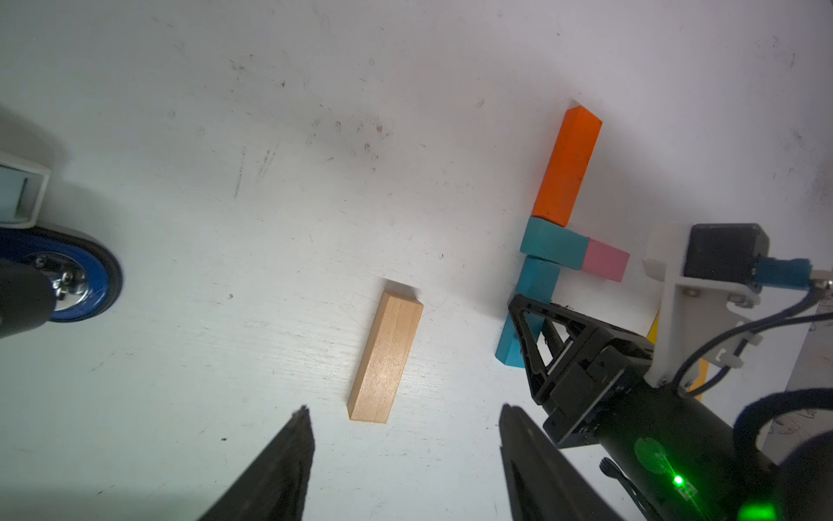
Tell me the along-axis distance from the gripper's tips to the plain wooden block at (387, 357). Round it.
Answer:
Roughly 9 centimetres
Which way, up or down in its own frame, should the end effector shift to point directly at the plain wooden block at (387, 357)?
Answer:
Down
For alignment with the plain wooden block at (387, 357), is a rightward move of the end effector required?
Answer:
No
